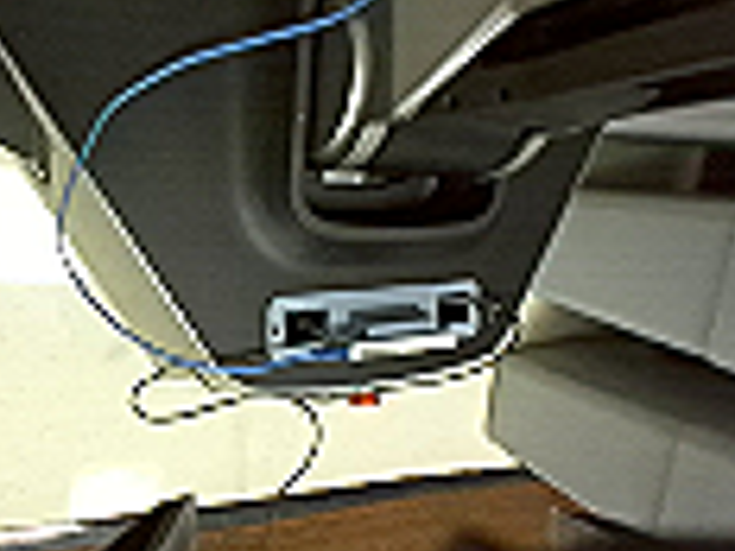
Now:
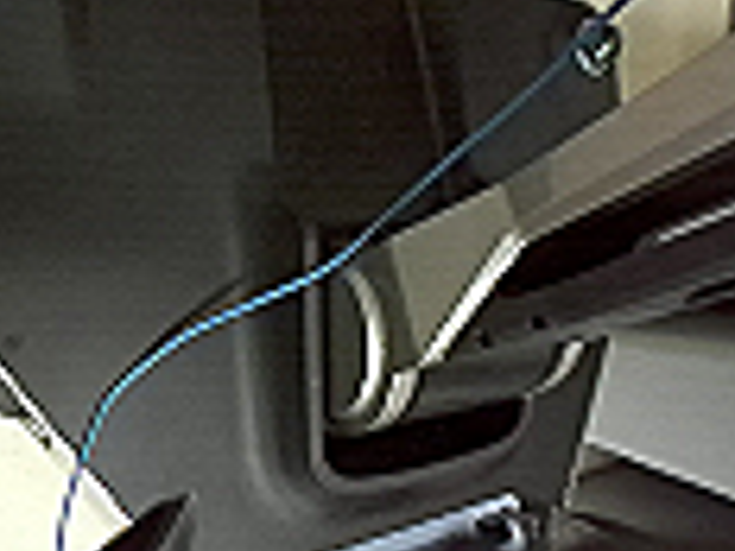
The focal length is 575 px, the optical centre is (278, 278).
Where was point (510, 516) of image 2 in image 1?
[468, 300]
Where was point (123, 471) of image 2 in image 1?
[119, 180]
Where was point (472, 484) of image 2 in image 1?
[437, 259]
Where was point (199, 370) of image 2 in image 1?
[194, 99]
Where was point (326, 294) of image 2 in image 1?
[319, 33]
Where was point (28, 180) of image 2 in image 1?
out of view
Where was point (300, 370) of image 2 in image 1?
[289, 108]
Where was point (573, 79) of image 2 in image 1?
out of view
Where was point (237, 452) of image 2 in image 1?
[224, 183]
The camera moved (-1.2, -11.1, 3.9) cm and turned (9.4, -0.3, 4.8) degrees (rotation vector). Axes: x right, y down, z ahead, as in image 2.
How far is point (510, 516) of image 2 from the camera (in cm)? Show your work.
Same point in image 1: (468, 300)
Lens distortion: small
Without the rotation = (468, 300) rotated by (-9.4, 0.3, -4.8) degrees = (480, 379)
Parallax in y = 379 - 516 = -137 px
Pixels from centre = 379 - 278 = 101 px
Depth = (focal length · move down - pixels from centre · move ahead) / parallax = (575 · (-11.1) - 101 · 3.9) / (-137) = (-6382.5 - 393.9) / (-137) = -6776.4 / (-137) = 49.5 cm
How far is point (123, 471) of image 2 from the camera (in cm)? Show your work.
Same point in image 1: (119, 180)
Lens distortion: small
Without the rotation = (119, 180) rotated by (-9.4, 0.3, -4.8) degrees = (121, 289)
Parallax in y = 289 - 471 = -182 px
Pixels from centre = 289 - 278 = 11 px
Depth = (focal length · move down - pixels from centre · move ahead) / parallax = (575 · (-11.1) - 11 · 3.9) / (-182) = (-6382.5 - 42.9) / (-182) = -6425.4 / (-182) = 35.3 cm
